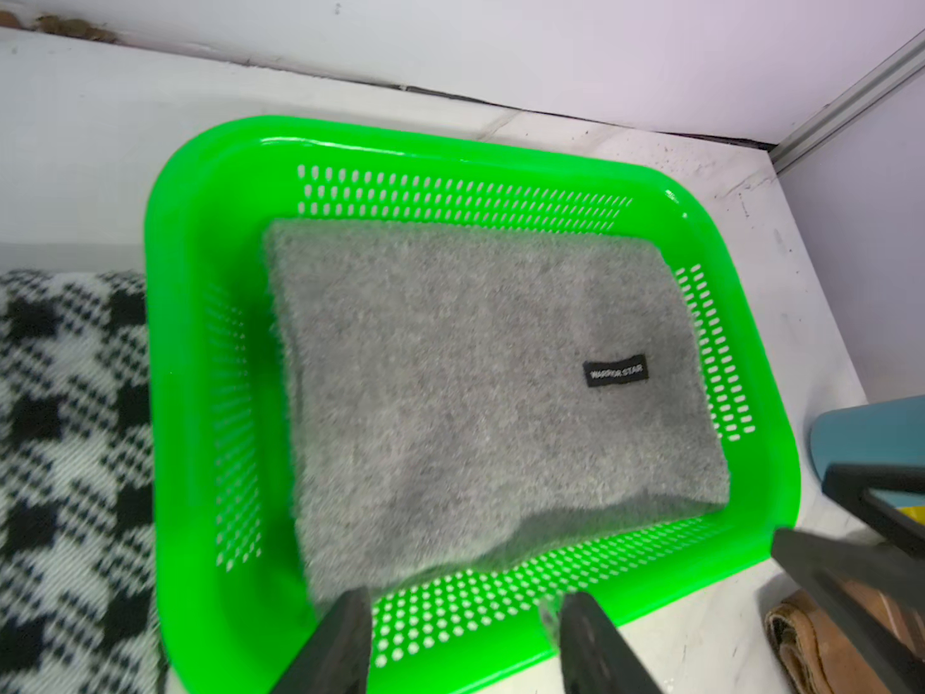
Check which is nearer my gripper tips — the folded grey scarf at 480,408 or the green basket at 203,276.
Answer: the folded grey scarf
How far left or right should I steer the arm to line up with the houndstooth cloth at 7,460 (centimeters)? Say it as you would aloud.
Answer: left by twenty centimetres
Work out how far the houndstooth cloth at 7,460 is from the camera's viewpoint. In centimeters, please. Say it as you would aloud.
Answer: eighteen centimetres
